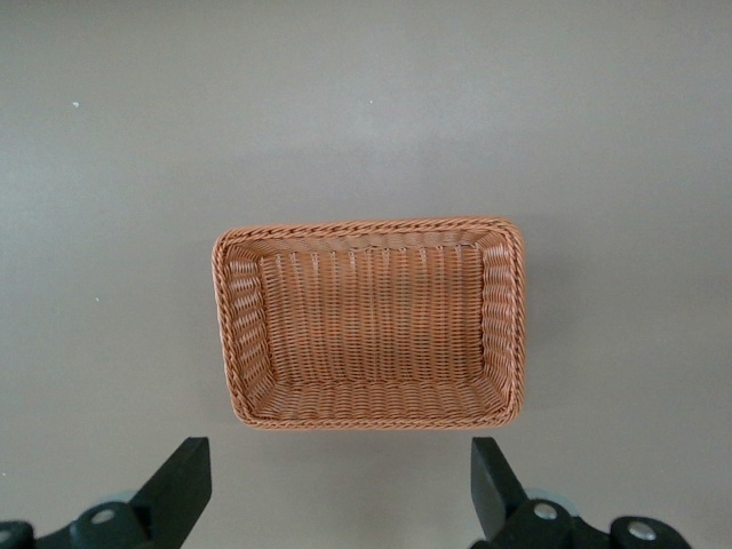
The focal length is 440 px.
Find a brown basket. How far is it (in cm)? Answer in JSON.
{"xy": [361, 325], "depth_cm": 55.5}
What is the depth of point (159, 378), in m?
0.587
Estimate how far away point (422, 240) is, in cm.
50.7
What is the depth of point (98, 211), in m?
0.553
